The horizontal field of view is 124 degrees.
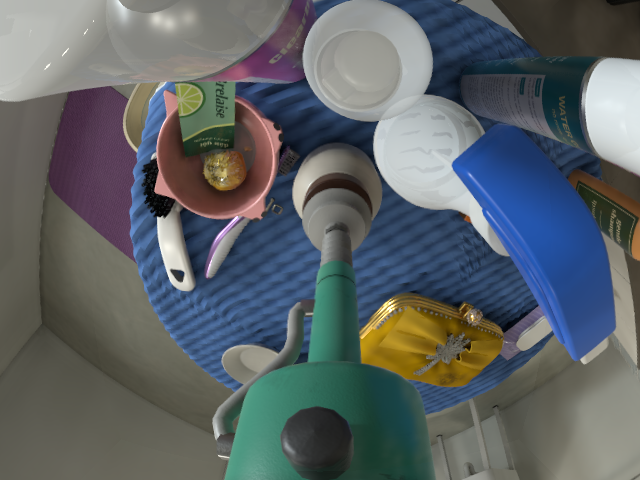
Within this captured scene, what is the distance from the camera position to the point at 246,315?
36.6cm

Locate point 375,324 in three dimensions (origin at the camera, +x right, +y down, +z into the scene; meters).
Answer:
(0.063, 0.095, 0.319)

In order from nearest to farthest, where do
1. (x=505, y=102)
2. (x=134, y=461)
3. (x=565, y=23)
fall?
(x=505, y=102) → (x=565, y=23) → (x=134, y=461)

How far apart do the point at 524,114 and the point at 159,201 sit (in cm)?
31.4

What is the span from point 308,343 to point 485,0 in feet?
1.804

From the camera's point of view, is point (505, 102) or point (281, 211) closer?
point (505, 102)

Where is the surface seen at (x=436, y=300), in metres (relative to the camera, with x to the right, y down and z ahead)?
(0.135, 0.070, 0.319)

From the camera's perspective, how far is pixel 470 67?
201 millimetres

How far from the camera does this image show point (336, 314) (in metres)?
0.102

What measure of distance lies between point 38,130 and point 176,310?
1.088m

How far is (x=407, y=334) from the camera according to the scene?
12.07 inches

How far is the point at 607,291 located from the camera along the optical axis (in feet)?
0.196

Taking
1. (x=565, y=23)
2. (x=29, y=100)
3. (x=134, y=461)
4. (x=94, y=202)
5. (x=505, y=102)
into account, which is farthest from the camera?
(x=134, y=461)

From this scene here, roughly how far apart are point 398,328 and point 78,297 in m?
1.796

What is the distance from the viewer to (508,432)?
1459 millimetres

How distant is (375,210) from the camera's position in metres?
0.230

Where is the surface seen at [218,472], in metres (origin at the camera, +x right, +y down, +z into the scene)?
(-0.801, 1.834, 1.720)

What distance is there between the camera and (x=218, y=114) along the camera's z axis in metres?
0.218

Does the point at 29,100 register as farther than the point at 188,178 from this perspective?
Yes

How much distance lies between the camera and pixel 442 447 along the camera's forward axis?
1674mm

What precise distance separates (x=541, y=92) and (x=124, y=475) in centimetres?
250.0

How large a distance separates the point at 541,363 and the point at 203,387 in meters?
2.105

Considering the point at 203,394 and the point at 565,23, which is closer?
the point at 565,23
